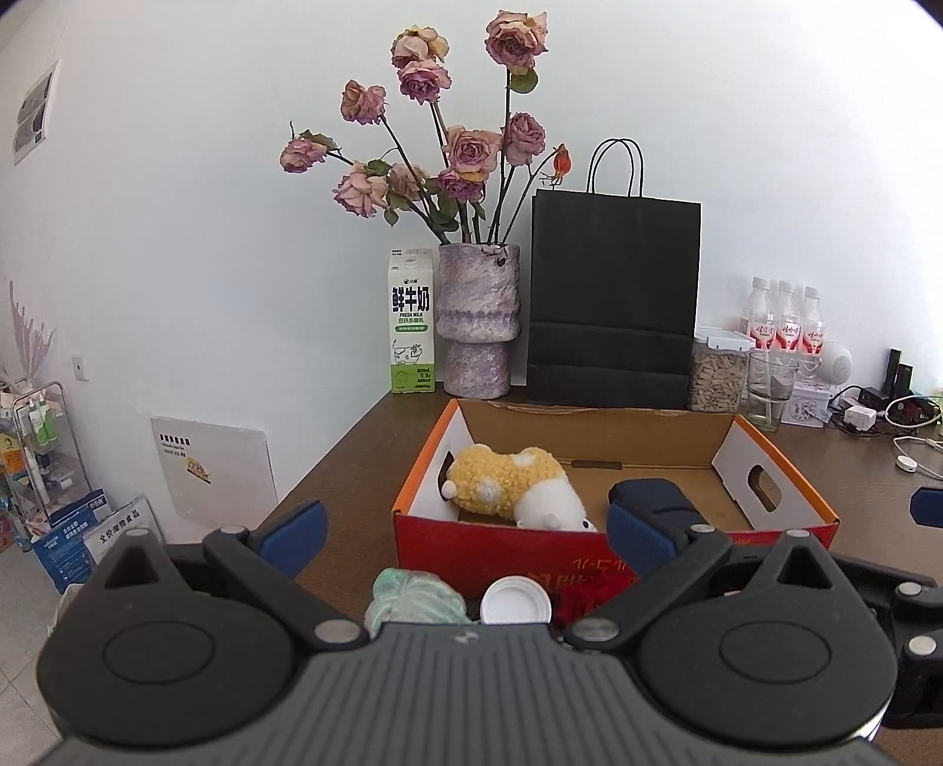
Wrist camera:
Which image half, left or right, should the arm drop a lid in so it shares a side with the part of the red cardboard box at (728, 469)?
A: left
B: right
B: right
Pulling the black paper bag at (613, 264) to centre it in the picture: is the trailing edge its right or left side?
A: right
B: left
A: right
